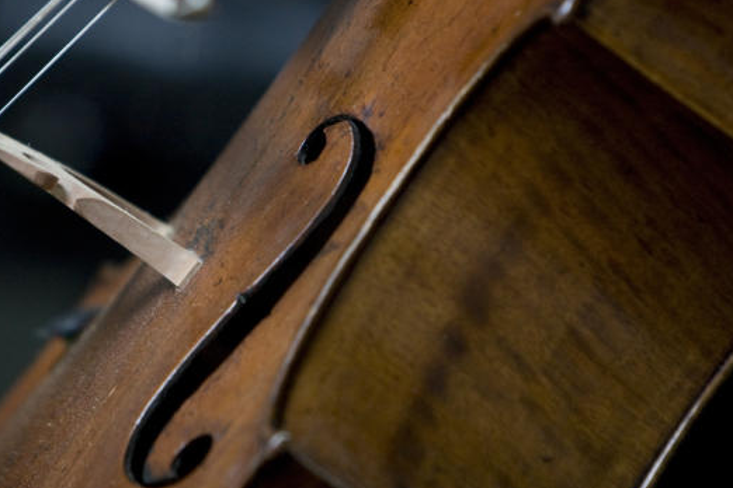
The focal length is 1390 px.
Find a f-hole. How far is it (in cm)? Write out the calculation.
Location: (246, 310)
Edge pixels: (134, 481), (367, 128)
Size in pixels = √((367 - 134)² + (481 - 128)²) = 423 px
Real size ≈ 13.5 cm
Distance = focal length · real size / size in pixels = 1390 · 13.5 / 423 = 44.4 cm
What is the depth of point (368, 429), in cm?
41.9
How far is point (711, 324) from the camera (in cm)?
45.6
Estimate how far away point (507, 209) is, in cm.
44.1
